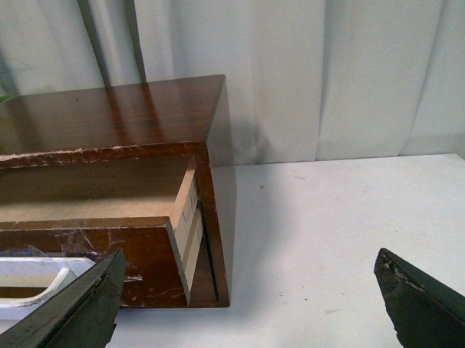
How far apart are the jaw tips and the drawer at (x=154, y=254)? Use a full sentence.
The Euclidean distance from the gripper fingertips to the drawer at (x=154, y=254) is 4.5 in.
